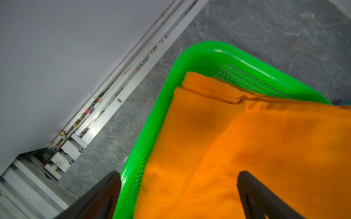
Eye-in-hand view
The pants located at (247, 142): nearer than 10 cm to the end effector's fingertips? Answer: No.
